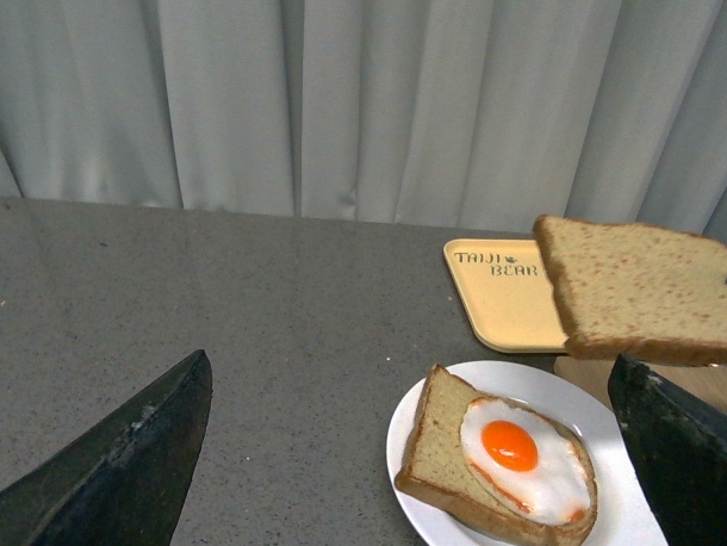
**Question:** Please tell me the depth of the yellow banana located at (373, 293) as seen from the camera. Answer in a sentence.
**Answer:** I can't tell, because I don't see any yellow banana.

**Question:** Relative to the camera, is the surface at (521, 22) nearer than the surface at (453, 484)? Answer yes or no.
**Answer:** no

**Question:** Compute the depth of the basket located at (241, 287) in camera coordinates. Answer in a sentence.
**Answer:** I'd need a view that shows the basket, and this one doesn't.

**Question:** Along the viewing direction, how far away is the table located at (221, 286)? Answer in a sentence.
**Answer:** The estimated depth of the table located at (221, 286) from the camera is 57.6 centimetres.

